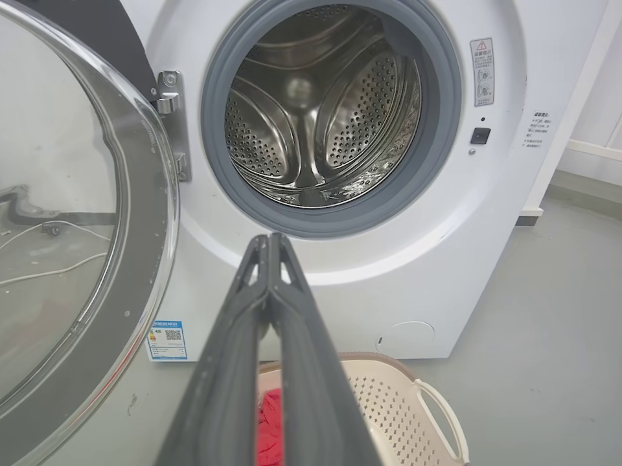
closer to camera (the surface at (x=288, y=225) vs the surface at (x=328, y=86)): The surface at (x=288, y=225).
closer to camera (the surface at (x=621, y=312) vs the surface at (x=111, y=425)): The surface at (x=111, y=425).
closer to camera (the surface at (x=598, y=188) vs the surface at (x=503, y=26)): The surface at (x=503, y=26).
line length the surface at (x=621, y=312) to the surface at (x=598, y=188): 889 millimetres.
